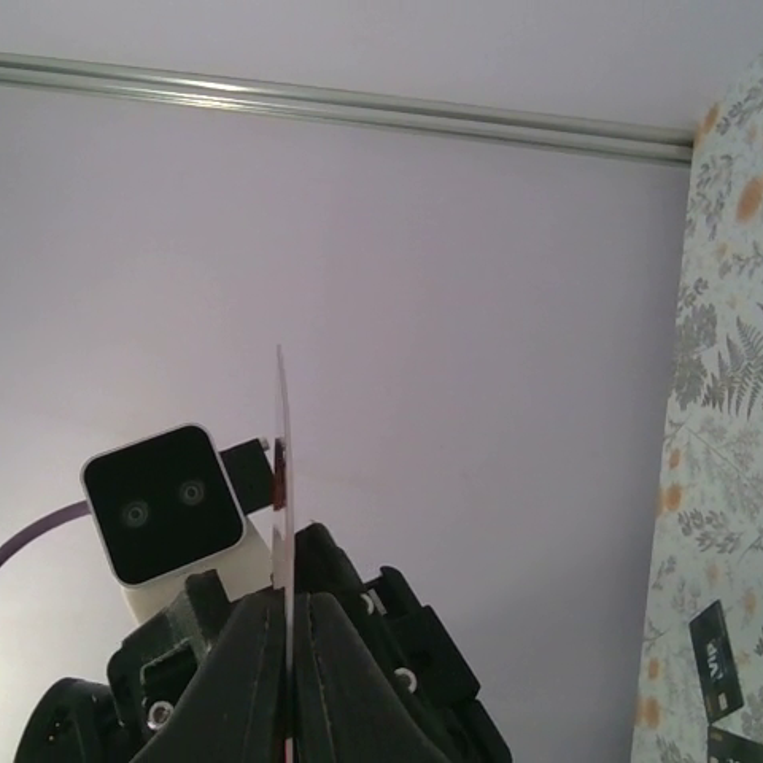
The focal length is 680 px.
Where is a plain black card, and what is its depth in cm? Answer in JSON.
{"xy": [724, 700], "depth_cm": 52.9}
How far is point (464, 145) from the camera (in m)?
0.819
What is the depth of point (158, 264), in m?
0.825
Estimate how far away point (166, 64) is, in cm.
83.0
